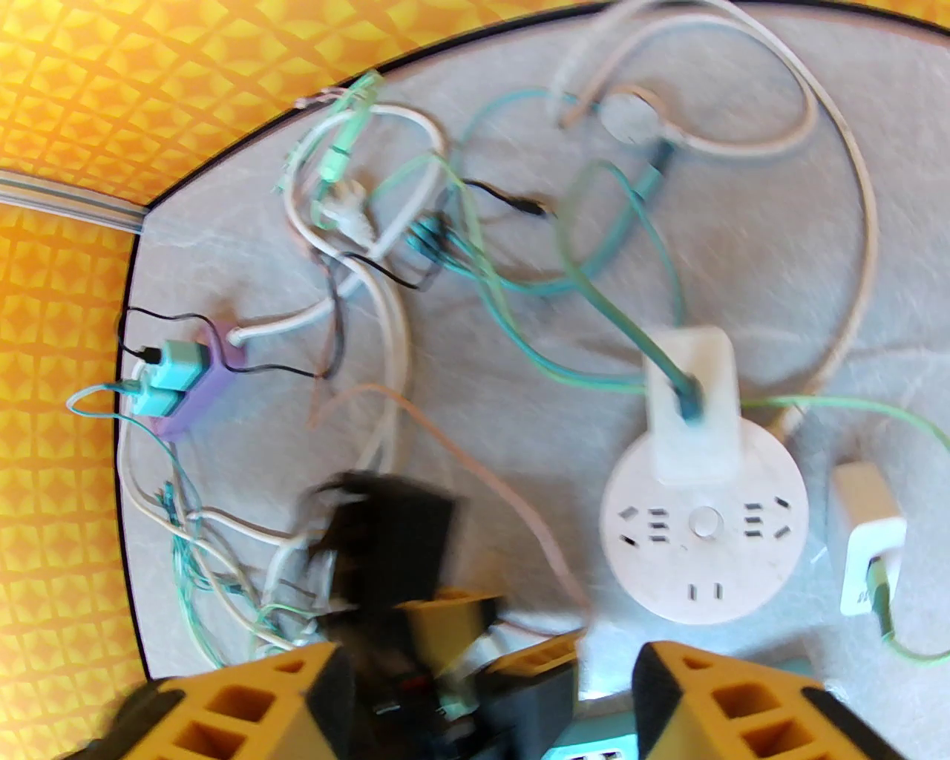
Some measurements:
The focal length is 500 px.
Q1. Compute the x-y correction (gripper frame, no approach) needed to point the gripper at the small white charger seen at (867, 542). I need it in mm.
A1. 147 mm to the right and 26 mm down.

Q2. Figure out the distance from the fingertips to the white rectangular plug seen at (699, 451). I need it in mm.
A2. 111 mm.

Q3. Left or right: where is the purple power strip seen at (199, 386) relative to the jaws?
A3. Left.

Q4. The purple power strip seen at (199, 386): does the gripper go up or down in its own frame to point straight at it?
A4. Down.

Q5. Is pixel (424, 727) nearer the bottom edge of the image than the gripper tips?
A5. Yes.

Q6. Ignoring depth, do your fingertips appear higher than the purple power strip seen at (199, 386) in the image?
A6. No.

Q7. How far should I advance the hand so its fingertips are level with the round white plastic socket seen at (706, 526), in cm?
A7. 9.9 cm.

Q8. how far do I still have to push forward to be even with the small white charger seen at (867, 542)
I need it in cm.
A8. 4.4 cm.

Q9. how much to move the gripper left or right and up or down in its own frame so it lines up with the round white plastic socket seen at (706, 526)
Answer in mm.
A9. 100 mm to the right and 56 mm down.

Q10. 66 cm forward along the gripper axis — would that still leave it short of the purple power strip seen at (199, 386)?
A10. No.

